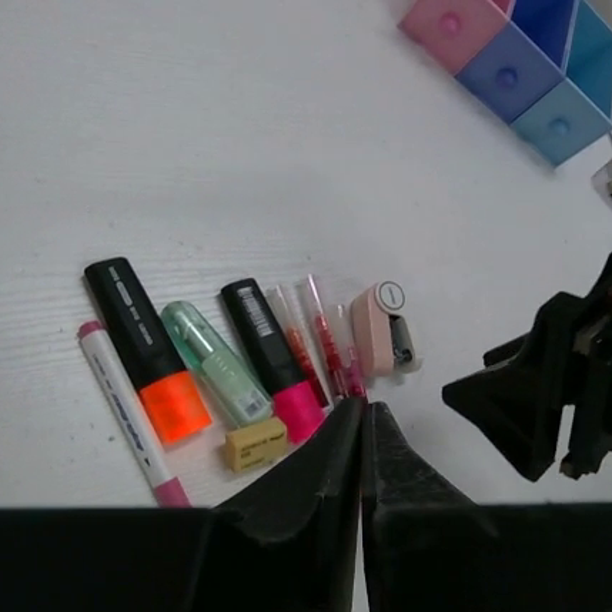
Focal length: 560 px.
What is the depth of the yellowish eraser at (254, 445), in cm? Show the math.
Actual span: about 3.5 cm
Edges: (224, 455), (286, 435)
Apparent span = sqrt((286 - 224)^2 + (455 - 435)^2) = 65 px
Distance = focal length * actual span / apparent span = 560 * 3.5 / 65 = 30.2 cm
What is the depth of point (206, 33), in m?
0.393
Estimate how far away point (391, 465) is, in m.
0.096
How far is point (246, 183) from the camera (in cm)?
37.5
